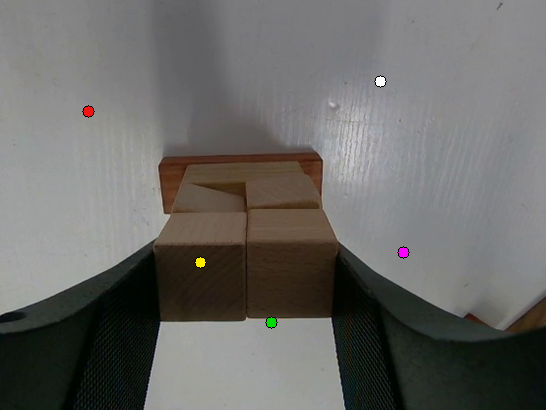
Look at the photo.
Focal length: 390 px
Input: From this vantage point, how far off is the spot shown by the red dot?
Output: 0.202 metres
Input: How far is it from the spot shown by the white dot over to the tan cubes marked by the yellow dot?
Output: 0.145 metres
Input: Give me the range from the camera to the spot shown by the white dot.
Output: 0.210 metres
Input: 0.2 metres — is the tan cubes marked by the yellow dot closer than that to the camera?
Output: Yep
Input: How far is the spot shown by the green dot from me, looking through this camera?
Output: 0.271 metres
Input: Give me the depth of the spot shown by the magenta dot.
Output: 0.257 metres
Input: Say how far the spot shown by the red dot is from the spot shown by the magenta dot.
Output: 0.209 metres
